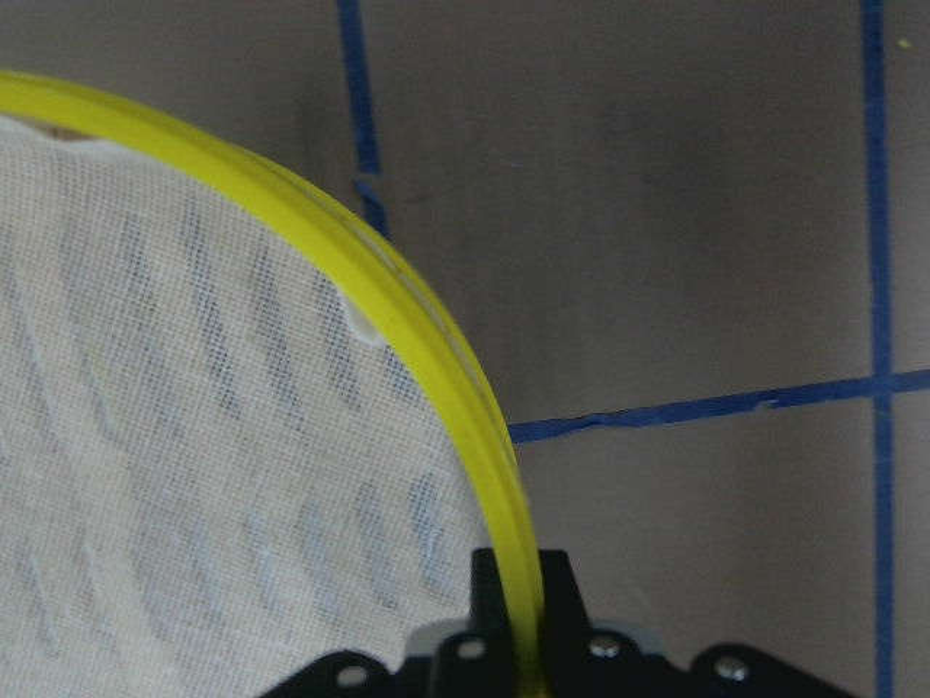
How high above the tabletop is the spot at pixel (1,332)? about 17.5 centimetres
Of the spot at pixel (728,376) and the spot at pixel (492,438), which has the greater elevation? the spot at pixel (492,438)
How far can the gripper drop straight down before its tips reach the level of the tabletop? about 17.5 centimetres
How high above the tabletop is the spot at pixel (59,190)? about 18.2 centimetres
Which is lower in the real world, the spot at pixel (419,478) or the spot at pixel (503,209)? the spot at pixel (503,209)
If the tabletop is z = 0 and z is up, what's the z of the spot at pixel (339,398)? about 18.2 centimetres
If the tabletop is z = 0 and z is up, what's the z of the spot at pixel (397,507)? about 18.1 centimetres
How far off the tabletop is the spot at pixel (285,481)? about 17.7 centimetres
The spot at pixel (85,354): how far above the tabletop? about 17.6 centimetres
